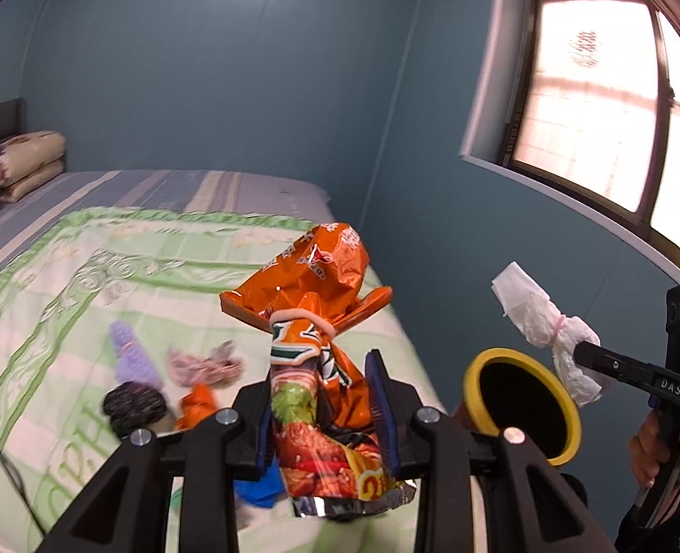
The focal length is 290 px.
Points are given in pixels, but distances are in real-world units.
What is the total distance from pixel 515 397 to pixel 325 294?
1.951 feet

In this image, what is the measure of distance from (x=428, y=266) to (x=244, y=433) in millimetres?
1112

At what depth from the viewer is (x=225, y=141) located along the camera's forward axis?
1446mm

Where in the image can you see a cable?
(16,481)

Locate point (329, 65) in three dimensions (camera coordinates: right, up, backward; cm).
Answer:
(-4.4, 119.5, -132.9)

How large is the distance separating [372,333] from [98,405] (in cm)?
44.6

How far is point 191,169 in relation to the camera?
1478 mm

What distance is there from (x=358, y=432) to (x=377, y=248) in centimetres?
152.1

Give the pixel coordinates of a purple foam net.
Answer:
[134, 361]

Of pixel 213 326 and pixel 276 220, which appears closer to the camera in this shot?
pixel 213 326

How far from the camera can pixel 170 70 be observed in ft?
3.70

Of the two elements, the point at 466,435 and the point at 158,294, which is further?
the point at 158,294

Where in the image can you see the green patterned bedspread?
[41,299]

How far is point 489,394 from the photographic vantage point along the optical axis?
519mm

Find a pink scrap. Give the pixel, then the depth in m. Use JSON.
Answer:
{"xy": [203, 370], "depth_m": 0.321}

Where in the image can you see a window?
(610, 109)

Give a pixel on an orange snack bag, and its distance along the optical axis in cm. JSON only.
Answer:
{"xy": [312, 308], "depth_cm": 11.8}

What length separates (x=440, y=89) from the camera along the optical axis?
1.05 metres

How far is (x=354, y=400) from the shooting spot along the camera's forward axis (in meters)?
0.11

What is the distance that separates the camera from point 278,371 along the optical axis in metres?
0.09

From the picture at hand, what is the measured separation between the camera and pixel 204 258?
0.60 m

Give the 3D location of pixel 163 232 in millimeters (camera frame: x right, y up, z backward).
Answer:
(-461, 120, -657)

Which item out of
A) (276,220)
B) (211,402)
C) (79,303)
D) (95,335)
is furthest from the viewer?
(276,220)
